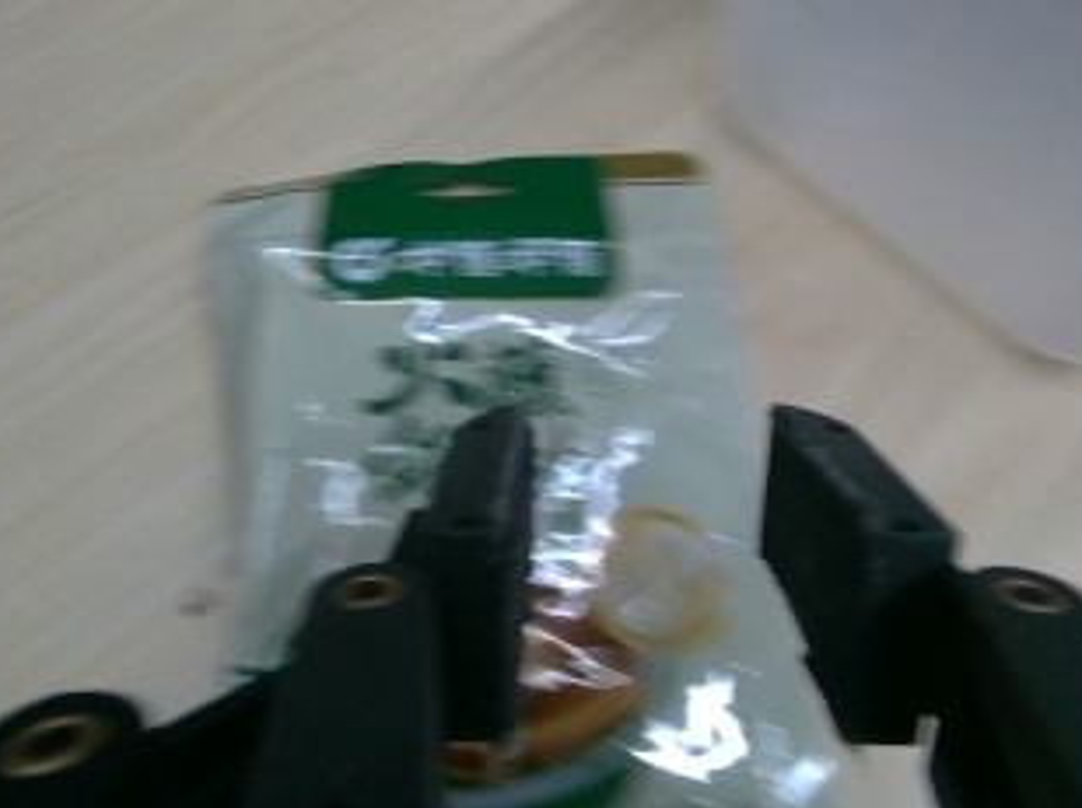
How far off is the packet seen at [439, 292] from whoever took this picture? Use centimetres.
About 19.0 cm.
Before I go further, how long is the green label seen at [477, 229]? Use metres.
About 0.073 m.
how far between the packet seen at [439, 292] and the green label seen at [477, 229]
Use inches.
About 0.8 in.
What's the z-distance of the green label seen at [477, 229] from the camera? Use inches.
About 7.8 in.
